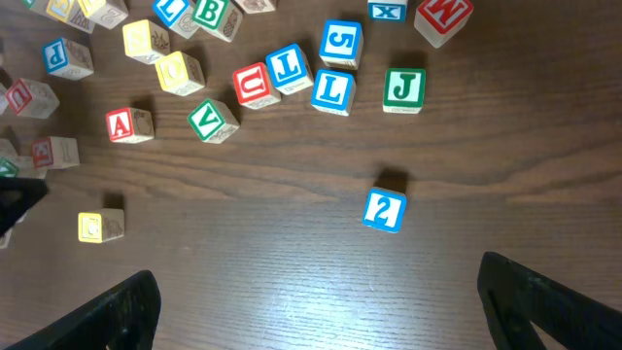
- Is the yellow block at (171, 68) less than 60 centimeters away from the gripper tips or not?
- Yes
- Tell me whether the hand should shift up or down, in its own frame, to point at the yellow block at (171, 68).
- Up
